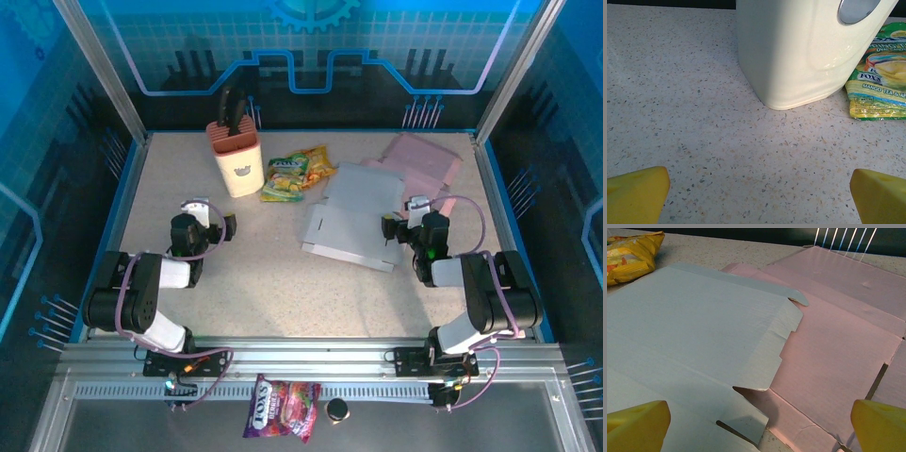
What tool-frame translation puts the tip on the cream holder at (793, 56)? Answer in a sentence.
Measured from the fingertips in the gripper frame, the cream holder at (793, 56) lies 0.028m to the right, 0.045m up and 0.090m forward.

